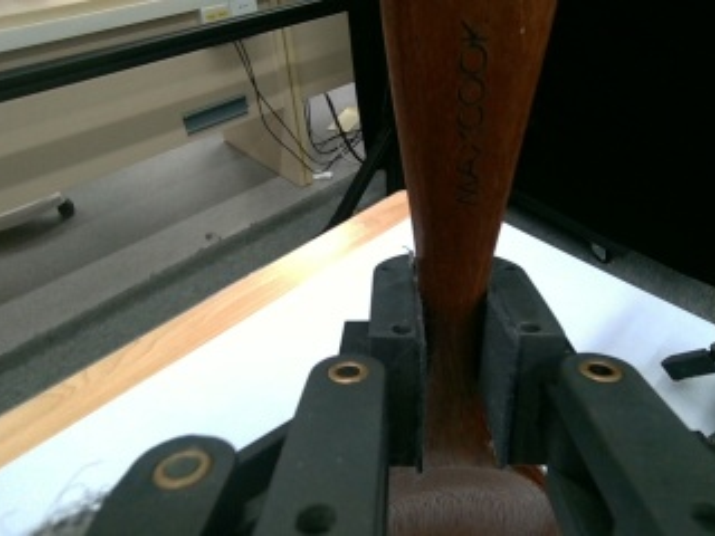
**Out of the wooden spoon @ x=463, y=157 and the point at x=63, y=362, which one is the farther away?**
The point at x=63, y=362 is further away.

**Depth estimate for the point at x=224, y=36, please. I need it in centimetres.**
It's roughly 110.3cm from the lens.

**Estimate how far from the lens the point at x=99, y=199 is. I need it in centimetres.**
The depth is 194.2cm.

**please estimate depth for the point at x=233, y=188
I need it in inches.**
Its depth is about 76.3in.

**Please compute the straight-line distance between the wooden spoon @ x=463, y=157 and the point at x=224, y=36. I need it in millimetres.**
Looks like 1191mm.

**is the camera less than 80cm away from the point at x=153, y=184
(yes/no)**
No.

